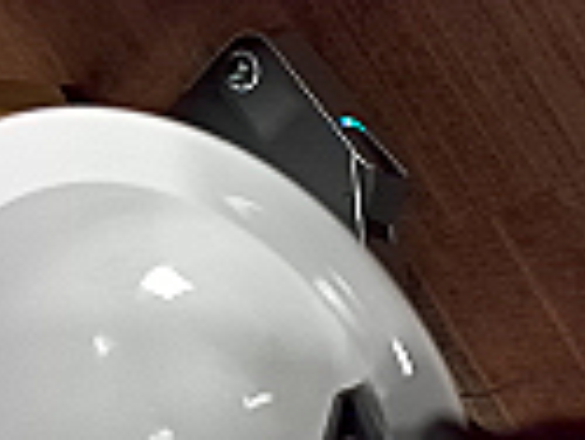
the point at (170, 110) camera depth: 0.68 metres
straight-line distance the point at (170, 203) to the point at (86, 227): 0.04 metres
range to the point at (170, 376): 0.17 metres
dist the point at (170, 376) to the point at (222, 39): 0.85 metres
farther of the point at (479, 367) and the point at (152, 81): the point at (152, 81)
the point at (86, 227) depth: 0.17 metres
